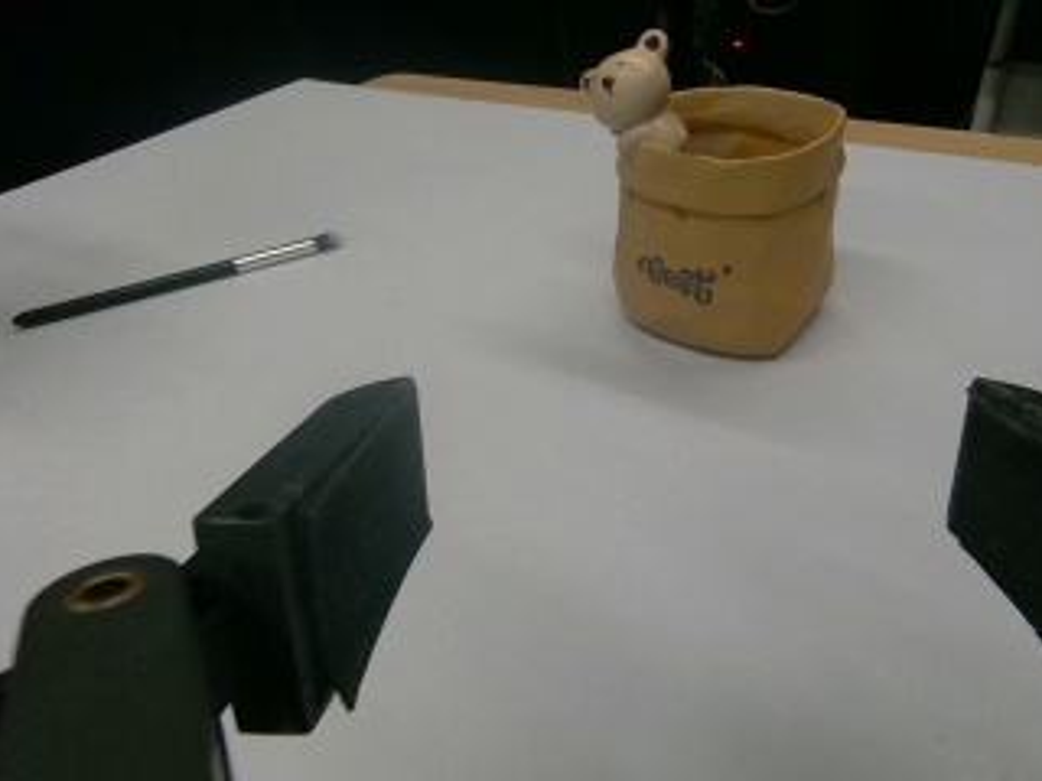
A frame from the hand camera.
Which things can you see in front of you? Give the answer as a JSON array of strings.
["black-handled brush", "tan sack-shaped pot with a bear figure", "white table surface", "gripper jaws"]
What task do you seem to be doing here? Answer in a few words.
Probably putting the brush in the pot
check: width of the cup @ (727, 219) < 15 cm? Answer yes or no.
Yes
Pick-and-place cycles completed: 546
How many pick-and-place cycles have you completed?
I have completed 546 pick-and-place cycles.
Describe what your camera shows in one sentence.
Between the dark jaws of my gripper, a white surface holds a tan sack-shaped pot with a small cream bear on its rim, and a thin black-handled brush lies to the left.
